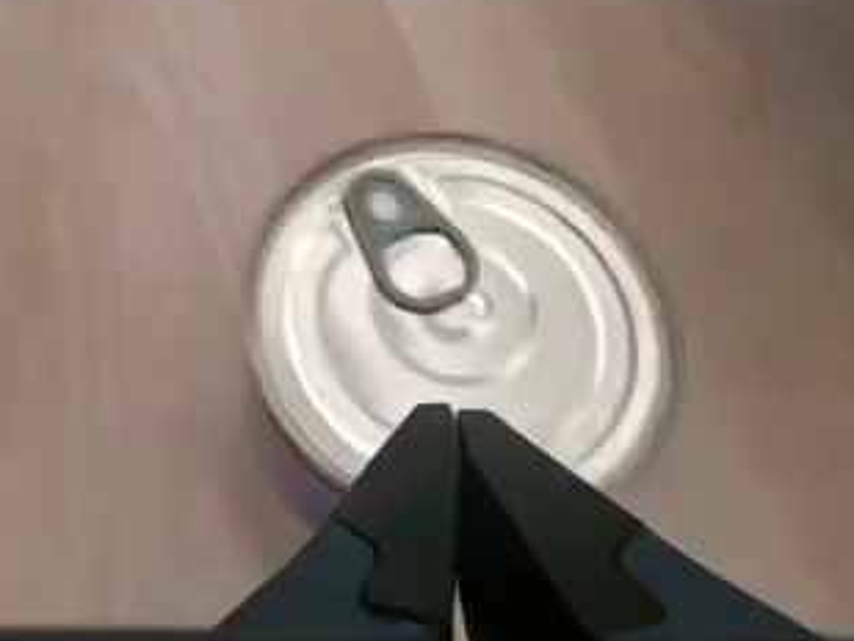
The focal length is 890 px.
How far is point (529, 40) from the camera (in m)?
0.277
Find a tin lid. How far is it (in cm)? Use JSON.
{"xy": [457, 291], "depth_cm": 17.4}
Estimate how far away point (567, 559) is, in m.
0.068
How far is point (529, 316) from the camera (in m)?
0.175
